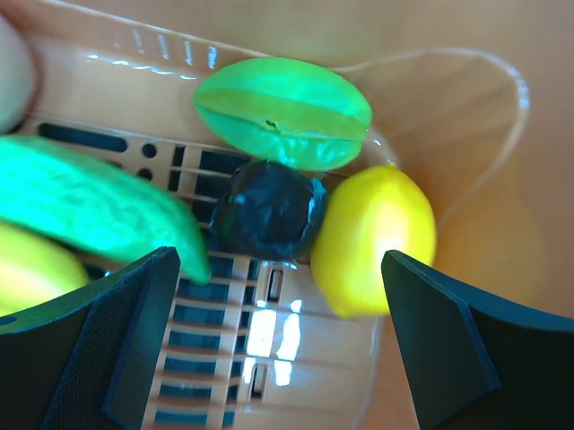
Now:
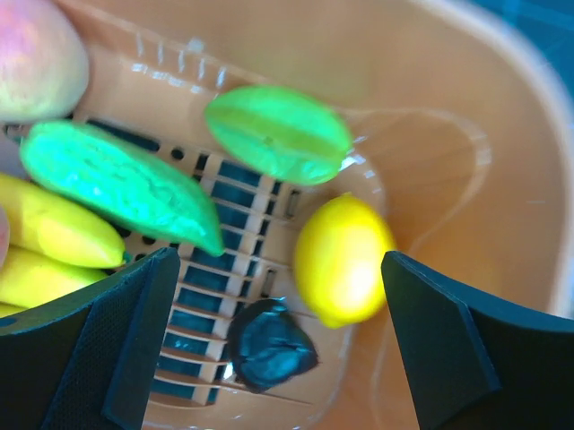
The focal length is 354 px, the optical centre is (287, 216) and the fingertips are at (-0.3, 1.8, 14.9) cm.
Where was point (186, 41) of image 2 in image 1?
[164, 24]
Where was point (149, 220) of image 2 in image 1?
[116, 247]
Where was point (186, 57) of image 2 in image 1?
[168, 40]
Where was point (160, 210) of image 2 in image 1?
[128, 235]
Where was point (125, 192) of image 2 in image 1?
[84, 216]
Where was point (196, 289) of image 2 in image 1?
[193, 306]
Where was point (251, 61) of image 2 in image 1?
[240, 33]
